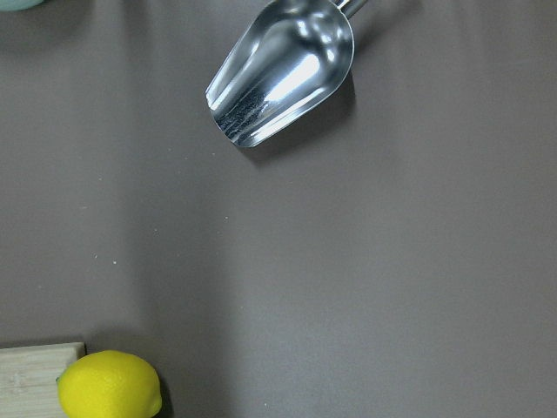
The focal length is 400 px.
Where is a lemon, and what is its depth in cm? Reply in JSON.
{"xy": [109, 383], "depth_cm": 33.8}
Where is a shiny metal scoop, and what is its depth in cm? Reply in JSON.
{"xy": [291, 60], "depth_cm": 36.3}
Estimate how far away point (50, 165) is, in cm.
40.4
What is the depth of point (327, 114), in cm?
38.7
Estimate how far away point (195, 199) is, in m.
0.394
